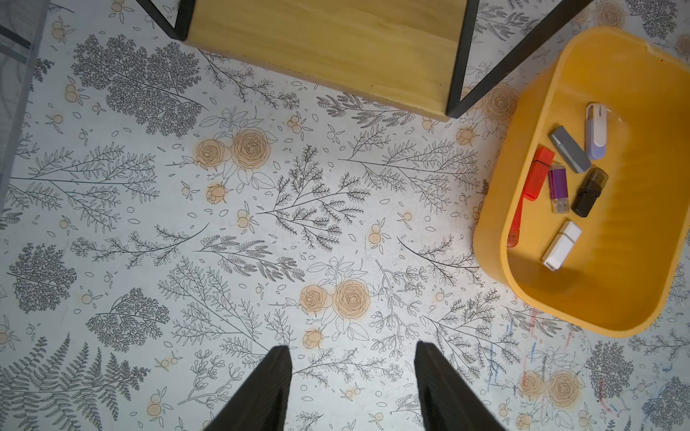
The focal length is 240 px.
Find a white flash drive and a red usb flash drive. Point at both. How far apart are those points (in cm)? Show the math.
White flash drive: pixel (557, 253), depth ≈ 26.6 cm
Red usb flash drive: pixel (542, 159), depth ≈ 26.4 cm
Gap across the image ≈ 9.8 cm
Depth gap = 26.6 − 26.4 = 0.2 cm
Straight-line distance = √(gap across the image² + depth gap²) = √(9.8² + 0.2²) = 9.8 cm
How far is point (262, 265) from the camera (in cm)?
24.8
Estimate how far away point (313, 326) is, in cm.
25.1
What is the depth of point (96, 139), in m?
0.236
